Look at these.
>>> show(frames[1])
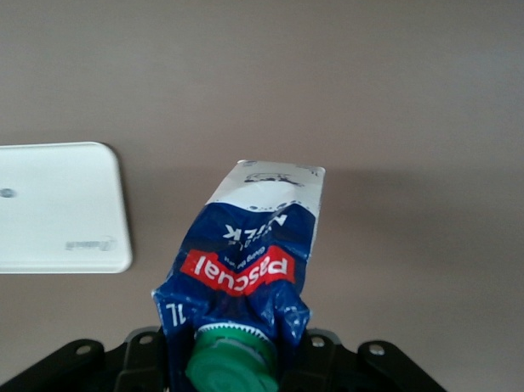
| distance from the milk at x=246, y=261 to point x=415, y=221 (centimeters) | 42.9 |
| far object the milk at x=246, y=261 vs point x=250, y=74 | point x=250, y=74 |
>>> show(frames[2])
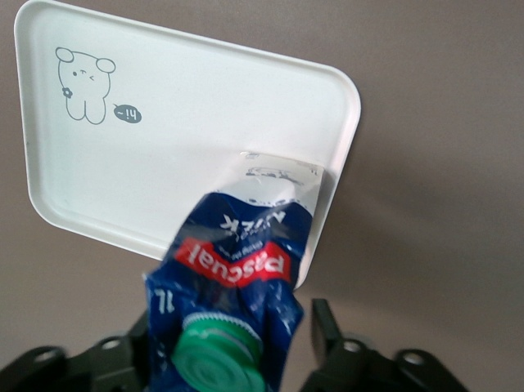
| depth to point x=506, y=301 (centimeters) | 29.0 |
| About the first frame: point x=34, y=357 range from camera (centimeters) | 62.8 |
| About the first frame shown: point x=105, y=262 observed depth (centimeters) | 55.0 |
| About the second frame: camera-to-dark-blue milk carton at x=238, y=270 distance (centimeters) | 13.4 |
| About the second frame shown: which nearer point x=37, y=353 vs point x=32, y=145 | point x=37, y=353 |
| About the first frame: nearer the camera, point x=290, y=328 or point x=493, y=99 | point x=290, y=328 |
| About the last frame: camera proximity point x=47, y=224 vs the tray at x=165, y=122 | tray at x=165, y=122 |
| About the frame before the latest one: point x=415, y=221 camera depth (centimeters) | 49.8 |
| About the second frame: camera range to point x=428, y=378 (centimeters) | 9.4 |
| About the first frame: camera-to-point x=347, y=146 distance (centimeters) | 47.9 |
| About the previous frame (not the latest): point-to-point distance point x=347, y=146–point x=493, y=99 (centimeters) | 20.5 |
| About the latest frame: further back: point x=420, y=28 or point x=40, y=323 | point x=40, y=323 |
